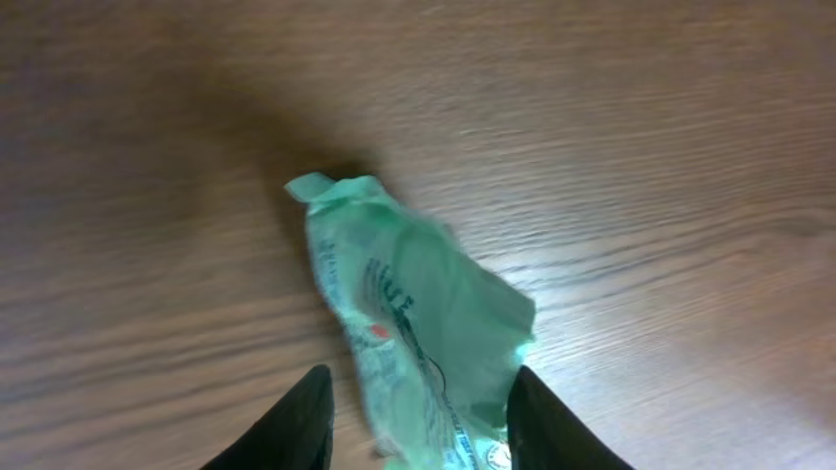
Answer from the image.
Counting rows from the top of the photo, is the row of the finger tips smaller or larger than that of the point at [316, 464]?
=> The row number is smaller for the finger tips.
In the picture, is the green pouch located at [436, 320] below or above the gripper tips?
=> The green pouch located at [436, 320] appears above the gripper tips in the picture.
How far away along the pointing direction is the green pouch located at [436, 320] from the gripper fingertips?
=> 0.9 cm more.
